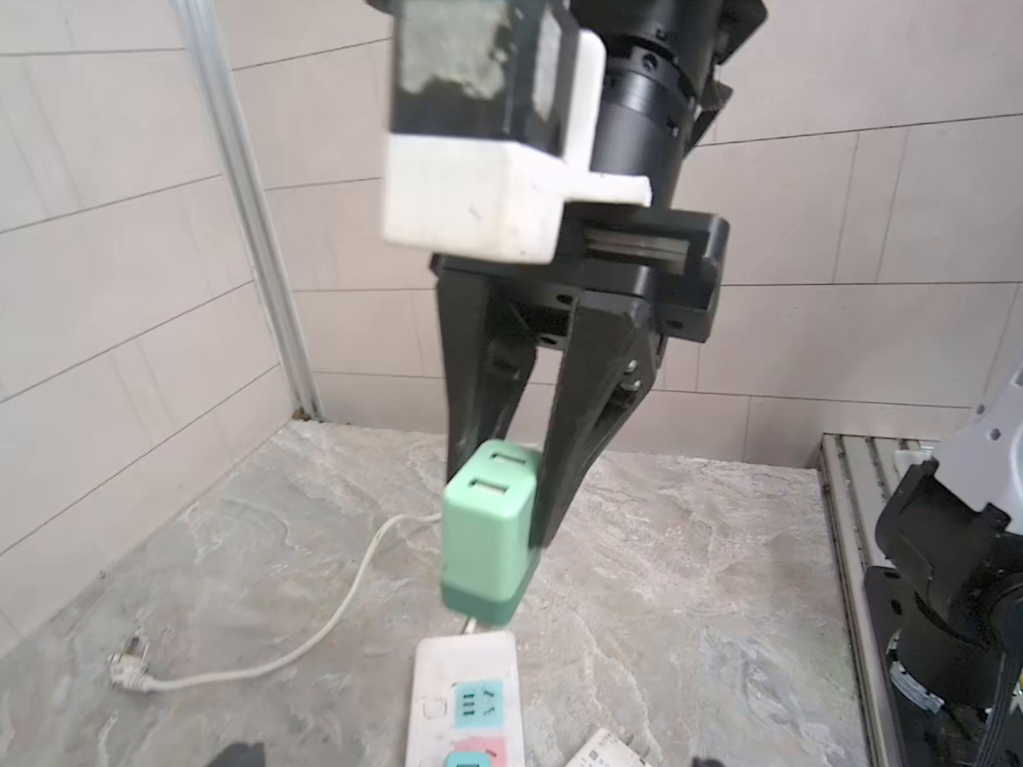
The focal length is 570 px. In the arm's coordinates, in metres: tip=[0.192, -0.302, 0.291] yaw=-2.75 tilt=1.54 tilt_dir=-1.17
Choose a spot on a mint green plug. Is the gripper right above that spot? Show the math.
Mint green plug: pixel (488, 570)
Spot straight below the gripper: below the picture
Offset right in the picture ≈ -0.003 m
Offset up in the picture ≈ 0.082 m
Picture right, in the arm's axes = (cos(yaw), sin(yaw)) = (cos(-2.75), sin(-2.75)) = (-0.924, -0.382)
Picture up, in the arm's axes = (-sin(yaw), cos(yaw)) = (0.382, -0.924)
Move = offset right · picture right + offset up · picture up = -0.003 · (-0.924, -0.382) + 0.082 · (0.382, -0.924) = (0.034, -0.075) m
New position = tip + move = (0.192, -0.302) + (0.034, -0.075) = (0.226, -0.377) m
Distance to move = √(0.034² + (-0.075)²) = 0.082 m
Lined up (within 0.02 m)? 0.082 ≥ 0.02, so no
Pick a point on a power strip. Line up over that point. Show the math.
Power strip: pixel (465, 680)
Spot straight below the gripper: below the picture
Offset right in the picture ≈ -0.049 m
Offset up in the picture ≈ 0.226 m
Picture right, in the arm's axes = (cos(yaw), sin(yaw)) = (cos(-2.75), sin(-2.75)) = (-0.924, -0.382)
Picture up, in the arm's axes = (-sin(yaw), cos(yaw)) = (0.382, -0.924)
Move = offset right · picture right + offset up · picture up = -0.049 · (-0.924, -0.382) + 0.226 · (0.382, -0.924) = (0.132, -0.190) m
New position = tip + move = (0.192, -0.302) + (0.132, -0.190) = (0.324, -0.492) m
Distance to move = √(0.132² + (-0.190)²) = 0.231 m
Lined up before moving (within 0.02 m)? 0.231 ≥ 0.02, so no
